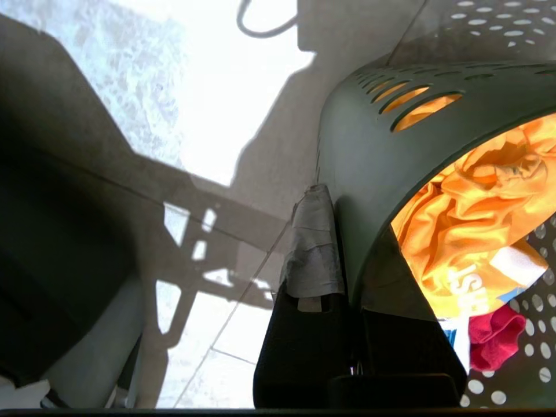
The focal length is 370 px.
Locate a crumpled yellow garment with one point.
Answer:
(489, 202)

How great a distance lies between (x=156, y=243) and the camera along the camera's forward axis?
19.57 inches

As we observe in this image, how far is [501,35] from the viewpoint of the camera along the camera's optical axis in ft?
1.100

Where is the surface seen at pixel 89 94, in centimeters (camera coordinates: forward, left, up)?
(40.7, 19.8, 12.0)

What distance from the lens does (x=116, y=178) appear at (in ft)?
1.493

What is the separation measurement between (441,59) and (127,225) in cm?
41.1

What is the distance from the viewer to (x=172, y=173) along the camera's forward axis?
444mm

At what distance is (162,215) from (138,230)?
0.042 meters

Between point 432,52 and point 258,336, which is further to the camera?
point 258,336

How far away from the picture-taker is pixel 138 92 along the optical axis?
1.315 feet

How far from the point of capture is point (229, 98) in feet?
1.294

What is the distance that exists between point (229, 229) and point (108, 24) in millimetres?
252

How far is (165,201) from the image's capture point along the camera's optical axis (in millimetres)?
464

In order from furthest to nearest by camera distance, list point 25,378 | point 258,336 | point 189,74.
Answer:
point 258,336, point 189,74, point 25,378

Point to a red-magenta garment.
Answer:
(493, 339)

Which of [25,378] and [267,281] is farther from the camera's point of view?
[267,281]

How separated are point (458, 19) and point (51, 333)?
1.425 feet

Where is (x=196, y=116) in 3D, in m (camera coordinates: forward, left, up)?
(0.407, 0.086, 0.099)

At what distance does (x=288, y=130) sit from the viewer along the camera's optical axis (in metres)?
0.404
